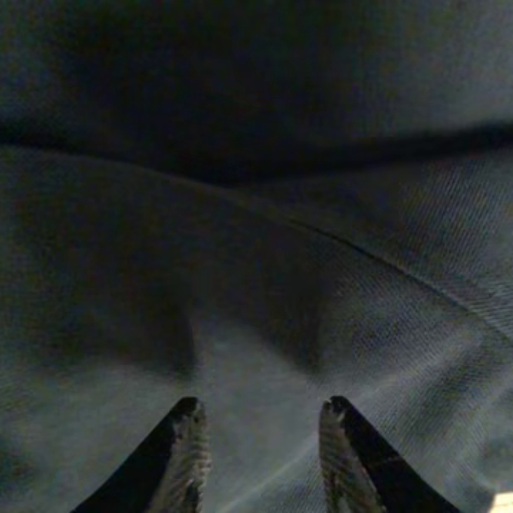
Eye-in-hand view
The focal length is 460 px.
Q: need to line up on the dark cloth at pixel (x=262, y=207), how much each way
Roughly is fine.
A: I'd say 0.00m to the right and 0.03m up.
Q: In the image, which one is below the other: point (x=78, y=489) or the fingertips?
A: Point (x=78, y=489) appears below the fingertips in the image.
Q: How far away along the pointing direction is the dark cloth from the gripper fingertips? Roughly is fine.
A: Approximately 0.04m.
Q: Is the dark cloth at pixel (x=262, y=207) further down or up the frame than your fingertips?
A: The dark cloth at pixel (x=262, y=207) is further up in the frame.
